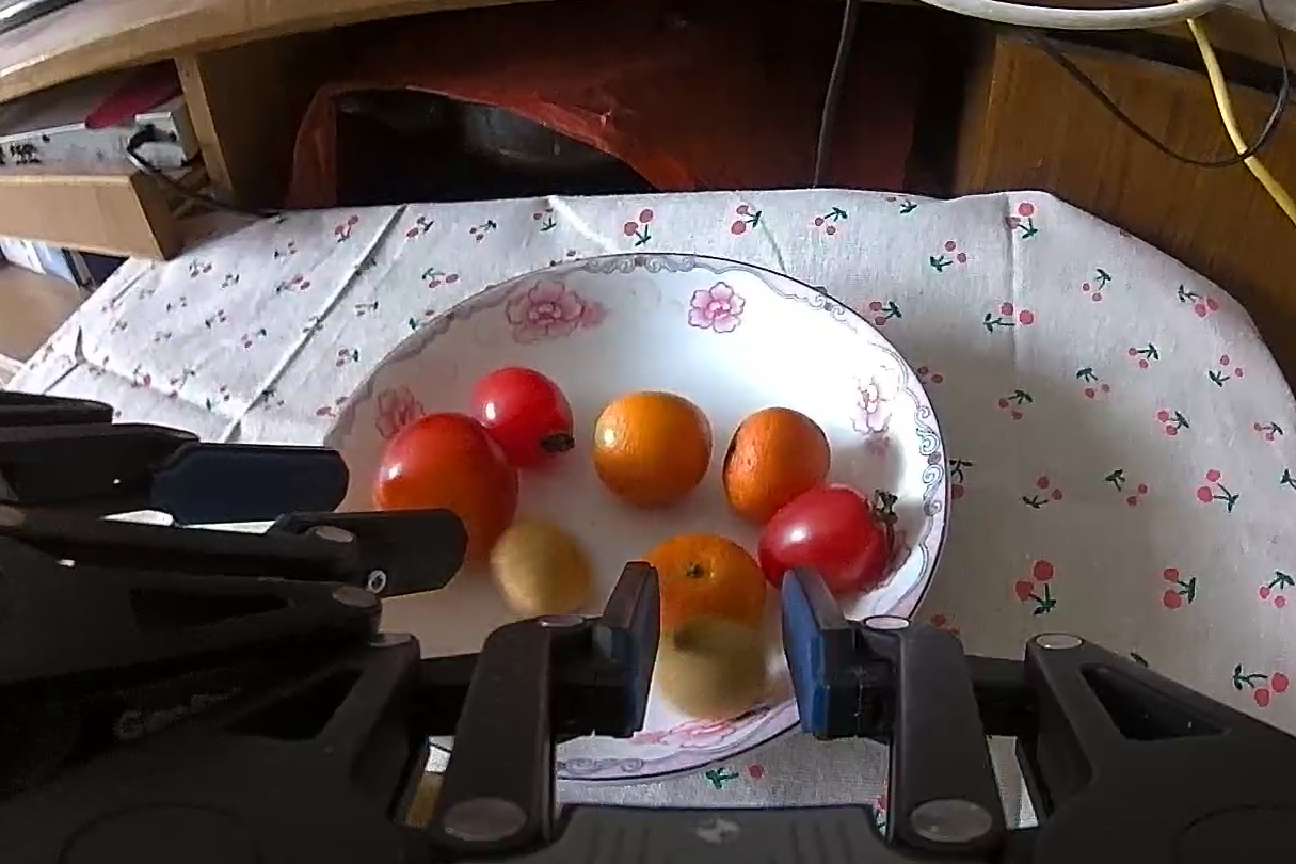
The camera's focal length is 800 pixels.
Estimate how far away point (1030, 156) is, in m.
0.296
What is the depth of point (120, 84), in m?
0.409
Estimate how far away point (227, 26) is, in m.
0.287
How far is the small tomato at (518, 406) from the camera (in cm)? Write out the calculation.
Real size ≈ 3.4 cm
Edges: (491, 371), (557, 455)
Size in pixels = √((557 - 491)² + (455 - 371)²) = 107 px
Distance from the camera = focal length · real size / size in pixels = 800 · 3.4 / 107 = 25.4 cm
